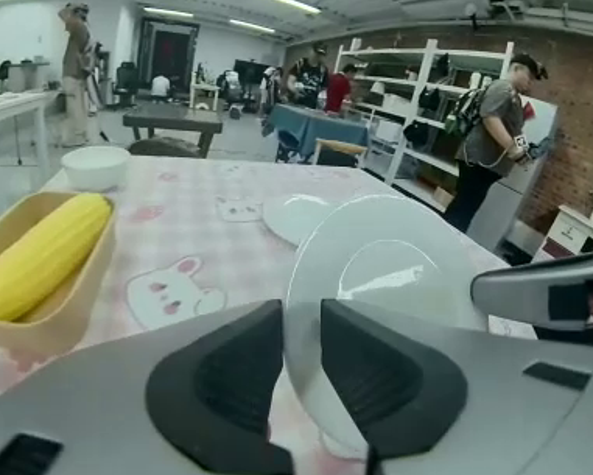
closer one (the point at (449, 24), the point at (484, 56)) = the point at (484, 56)
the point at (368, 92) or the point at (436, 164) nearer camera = the point at (436, 164)
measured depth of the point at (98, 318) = 0.5 ft
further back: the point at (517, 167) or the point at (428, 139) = the point at (428, 139)
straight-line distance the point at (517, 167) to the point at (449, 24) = 7.9 ft
